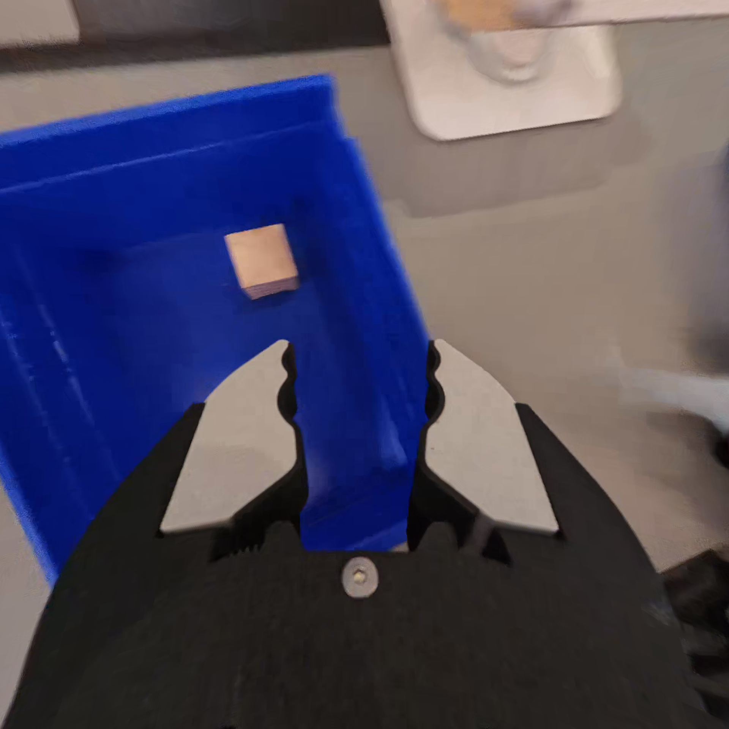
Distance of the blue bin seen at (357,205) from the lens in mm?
Depth: 184 millimetres.
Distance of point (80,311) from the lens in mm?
Depth: 214 millimetres.
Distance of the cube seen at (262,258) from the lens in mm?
Depth: 217 millimetres.
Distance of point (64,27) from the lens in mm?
Depth: 231 millimetres.
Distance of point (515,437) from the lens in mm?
Depth: 79 millimetres.
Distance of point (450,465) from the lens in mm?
Depth: 72 millimetres.
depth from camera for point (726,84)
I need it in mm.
Looks like 347 millimetres.
